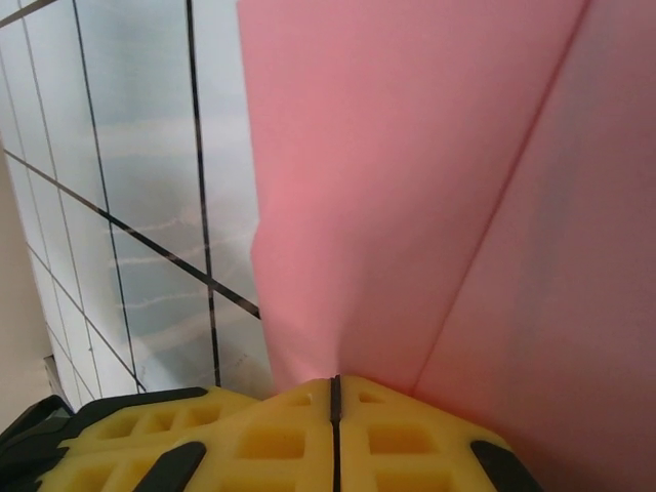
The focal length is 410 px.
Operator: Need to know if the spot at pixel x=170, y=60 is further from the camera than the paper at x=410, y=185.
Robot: yep
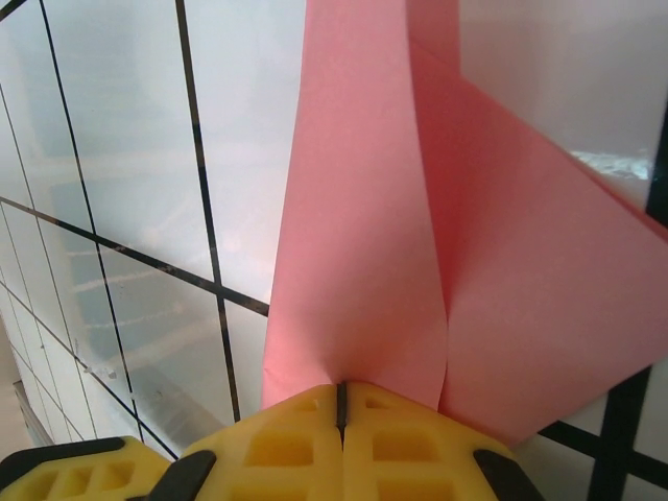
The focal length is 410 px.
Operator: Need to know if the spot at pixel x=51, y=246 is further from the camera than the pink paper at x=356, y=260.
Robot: yep
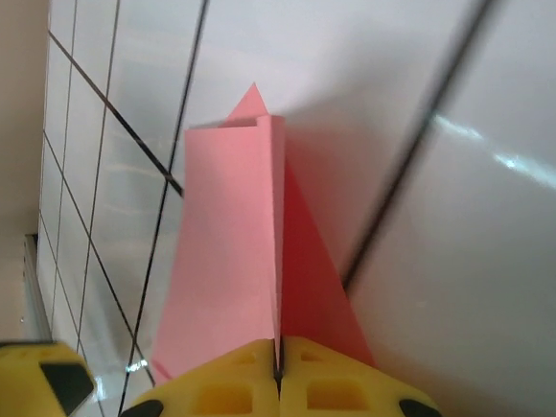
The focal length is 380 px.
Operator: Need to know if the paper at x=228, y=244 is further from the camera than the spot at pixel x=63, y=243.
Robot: nope
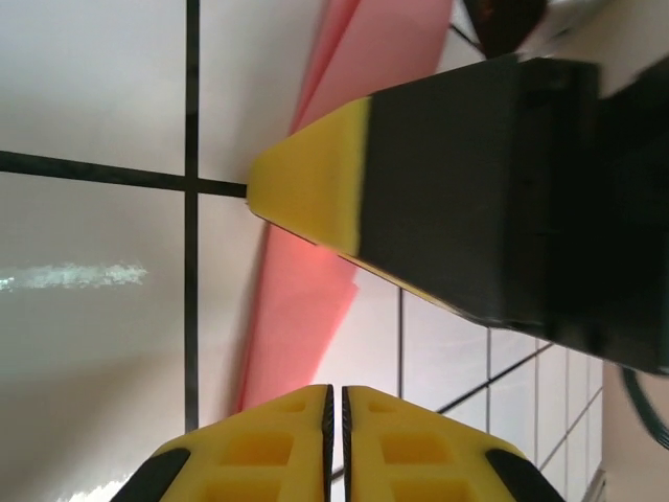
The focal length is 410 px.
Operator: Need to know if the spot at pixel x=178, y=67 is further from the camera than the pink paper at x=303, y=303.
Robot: nope
